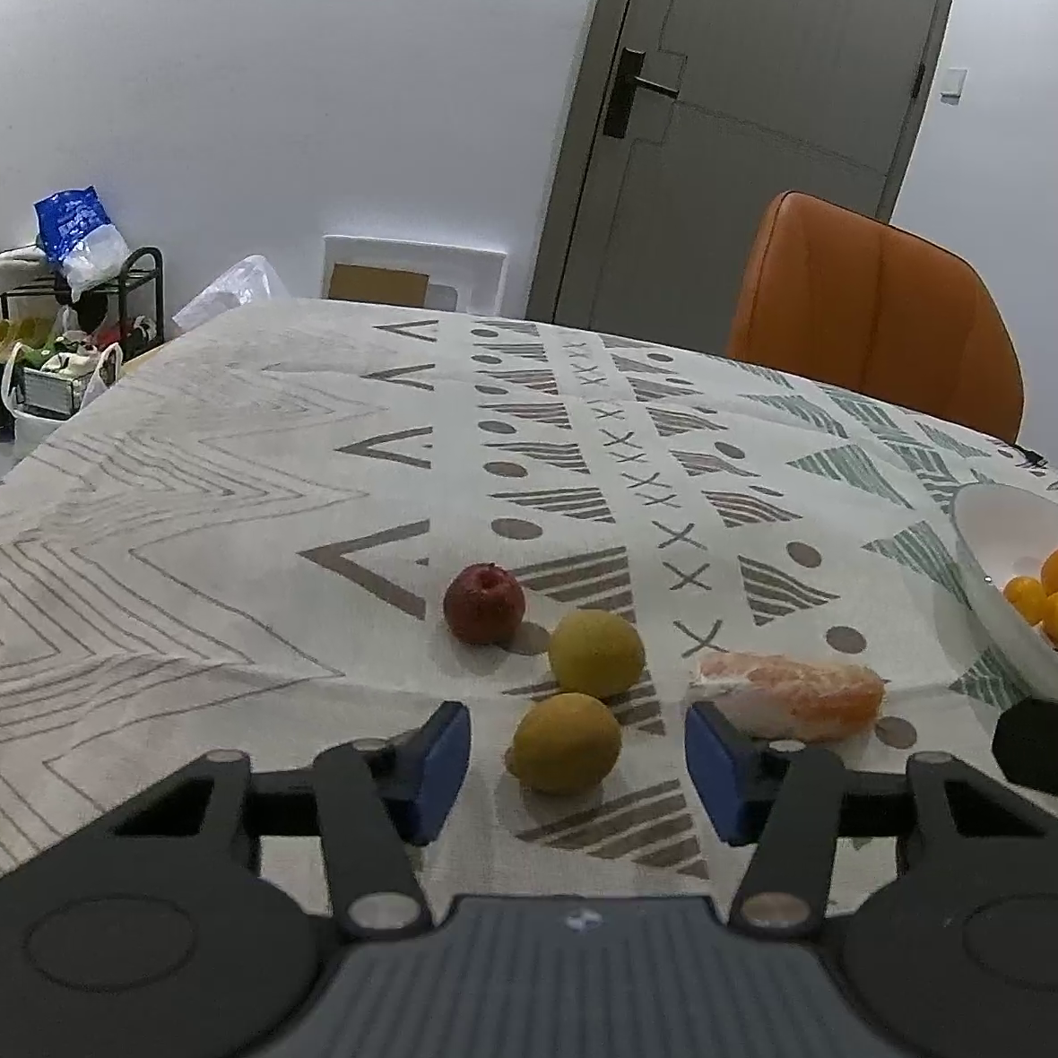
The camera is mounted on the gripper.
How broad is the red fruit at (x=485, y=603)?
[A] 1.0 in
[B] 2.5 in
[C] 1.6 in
A
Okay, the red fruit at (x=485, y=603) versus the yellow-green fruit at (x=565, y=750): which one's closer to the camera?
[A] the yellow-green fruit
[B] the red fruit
A
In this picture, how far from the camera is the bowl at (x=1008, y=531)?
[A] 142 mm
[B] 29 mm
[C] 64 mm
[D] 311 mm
D
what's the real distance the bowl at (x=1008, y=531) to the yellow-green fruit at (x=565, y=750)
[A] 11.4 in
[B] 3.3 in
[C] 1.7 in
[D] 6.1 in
A
